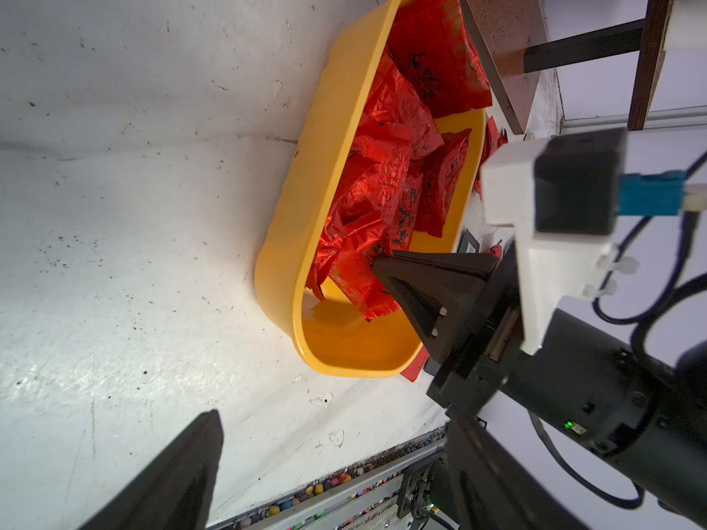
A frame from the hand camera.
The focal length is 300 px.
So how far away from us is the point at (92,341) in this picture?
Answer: 5.6 in
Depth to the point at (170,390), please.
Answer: 6.9 in
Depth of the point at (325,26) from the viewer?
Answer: 8.2 in
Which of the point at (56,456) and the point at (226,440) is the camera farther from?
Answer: the point at (226,440)
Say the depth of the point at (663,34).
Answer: 12.8 in
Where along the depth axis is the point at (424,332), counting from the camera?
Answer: 8.4 in
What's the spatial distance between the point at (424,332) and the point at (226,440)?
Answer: 6.3 in
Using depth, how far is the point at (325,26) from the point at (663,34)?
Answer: 14.5 in
